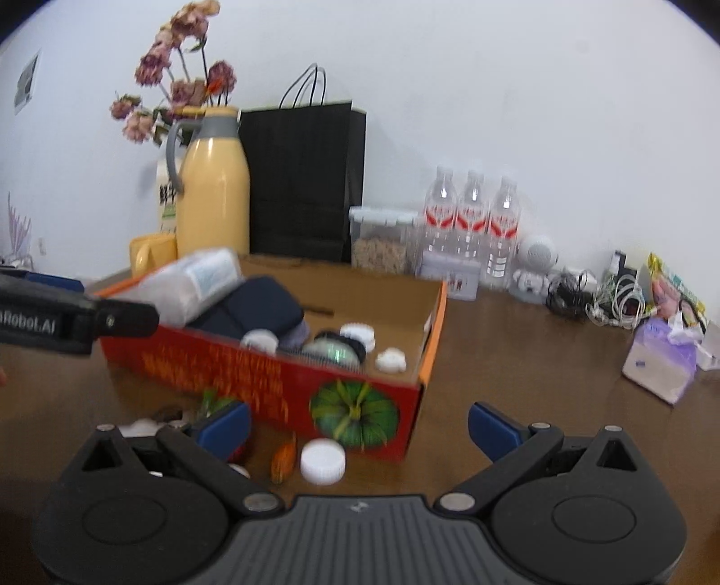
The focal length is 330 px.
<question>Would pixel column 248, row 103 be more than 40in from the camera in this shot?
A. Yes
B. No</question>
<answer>B.</answer>
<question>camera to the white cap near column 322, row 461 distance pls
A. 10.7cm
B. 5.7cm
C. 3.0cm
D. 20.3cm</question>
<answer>D.</answer>
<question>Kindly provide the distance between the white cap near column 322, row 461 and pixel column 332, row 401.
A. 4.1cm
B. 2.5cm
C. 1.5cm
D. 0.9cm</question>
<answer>A.</answer>
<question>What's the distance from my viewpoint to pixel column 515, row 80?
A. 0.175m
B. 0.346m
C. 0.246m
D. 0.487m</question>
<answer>D.</answer>
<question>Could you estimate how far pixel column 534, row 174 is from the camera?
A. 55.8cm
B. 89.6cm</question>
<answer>A.</answer>
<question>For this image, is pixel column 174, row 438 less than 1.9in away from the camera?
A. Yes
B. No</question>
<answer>B.</answer>
